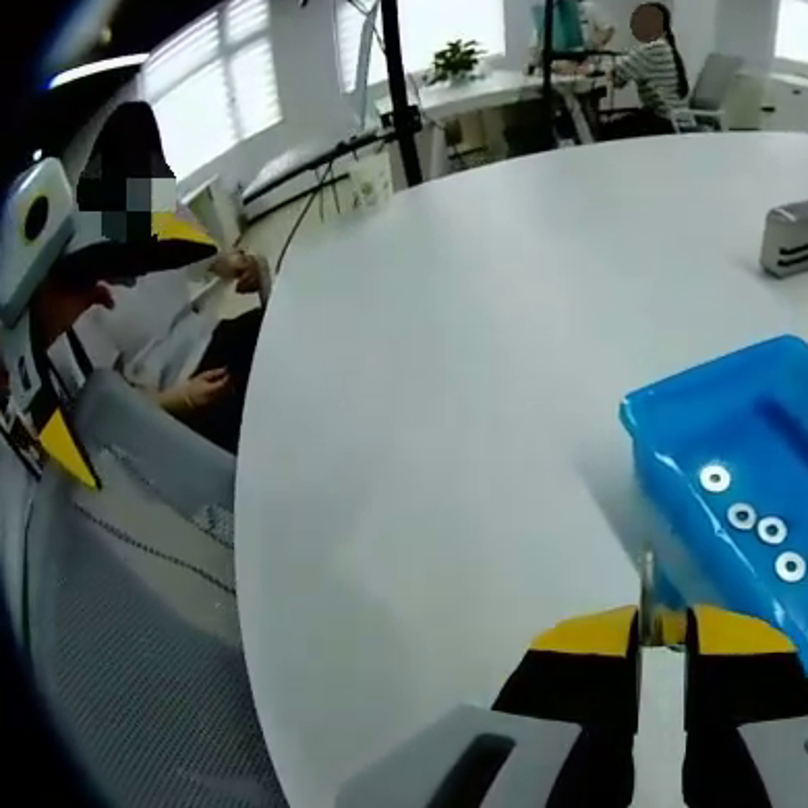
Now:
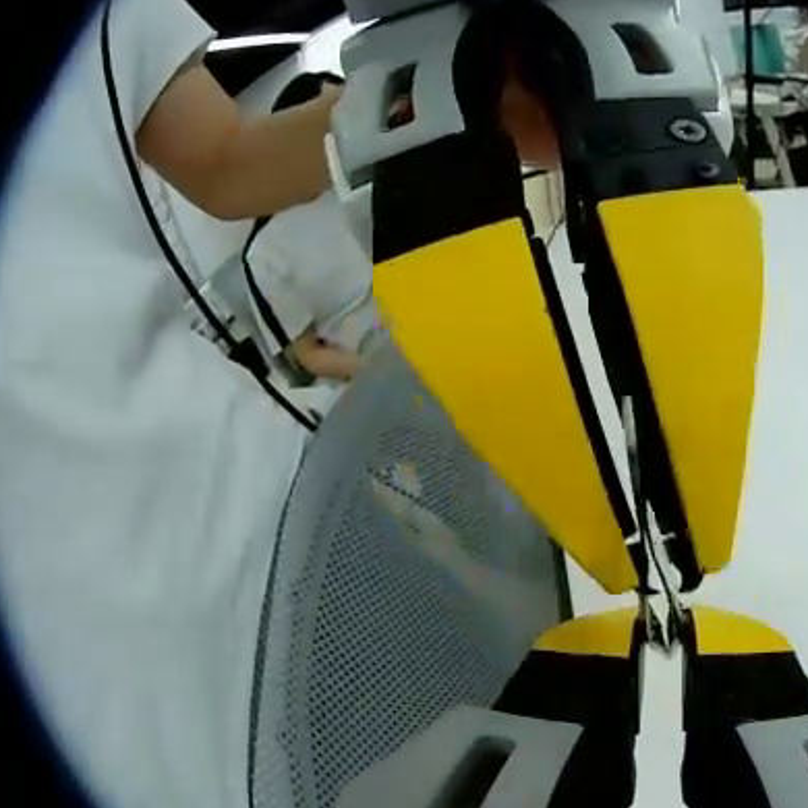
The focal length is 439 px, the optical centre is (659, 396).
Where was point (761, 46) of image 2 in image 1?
[561, 23]
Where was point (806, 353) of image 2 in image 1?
[485, 310]
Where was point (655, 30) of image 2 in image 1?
moved
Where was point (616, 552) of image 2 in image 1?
moved
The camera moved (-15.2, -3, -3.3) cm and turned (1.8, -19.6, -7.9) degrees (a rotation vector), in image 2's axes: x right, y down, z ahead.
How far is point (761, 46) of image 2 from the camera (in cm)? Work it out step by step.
Match in image 1: (561, 23)
Lens distortion: too large to triangulate
Depth ≈ 128.8 cm
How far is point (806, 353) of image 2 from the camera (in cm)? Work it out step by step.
Match in image 1: (485, 310)
Lens distortion: too large to triangulate
Depth ≈ 39.7 cm
